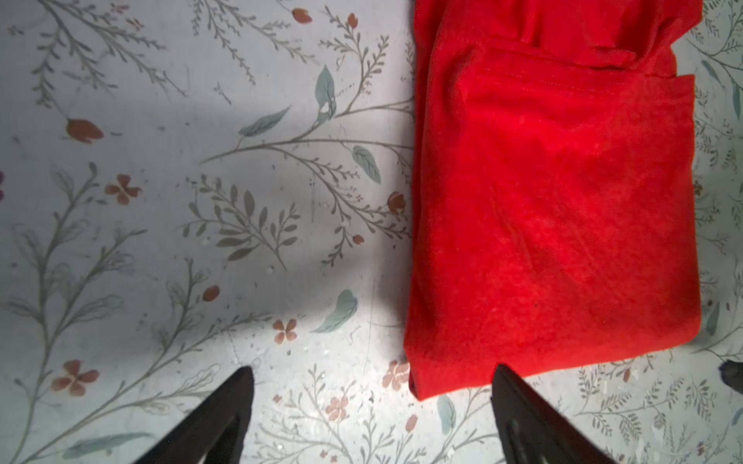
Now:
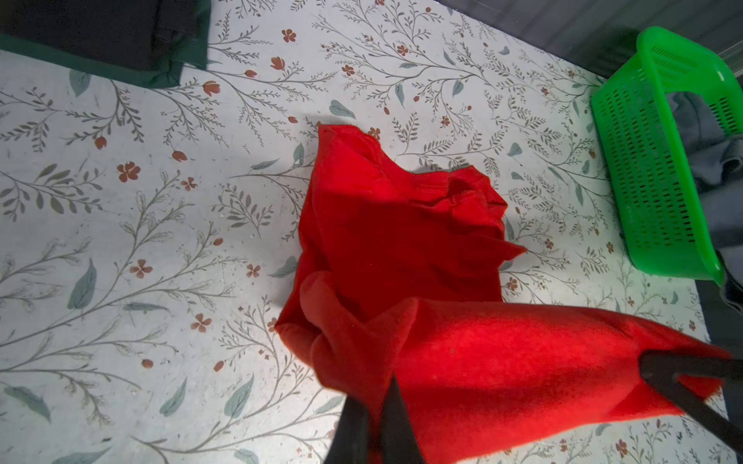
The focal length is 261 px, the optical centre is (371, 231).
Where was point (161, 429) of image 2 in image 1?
out of view
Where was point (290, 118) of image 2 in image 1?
[297, 14]
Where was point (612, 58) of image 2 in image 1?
out of view
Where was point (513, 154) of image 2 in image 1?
hidden
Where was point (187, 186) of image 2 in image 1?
[121, 195]
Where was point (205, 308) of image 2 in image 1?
hidden
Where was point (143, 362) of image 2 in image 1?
out of view
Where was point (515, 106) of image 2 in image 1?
out of view
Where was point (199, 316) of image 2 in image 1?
hidden
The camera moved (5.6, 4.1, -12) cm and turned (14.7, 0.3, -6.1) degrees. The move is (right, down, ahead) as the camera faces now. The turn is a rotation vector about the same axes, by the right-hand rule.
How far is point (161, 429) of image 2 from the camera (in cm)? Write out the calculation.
Match in image 1: out of view, so can't triangulate
Depth by eye ≈ 19.4 cm
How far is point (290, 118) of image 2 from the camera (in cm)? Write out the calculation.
Match in image 1: (297, 14)
Lens distortion: small, but non-square pixels can throw off triangulation
Depth by eye ≈ 27.9 cm
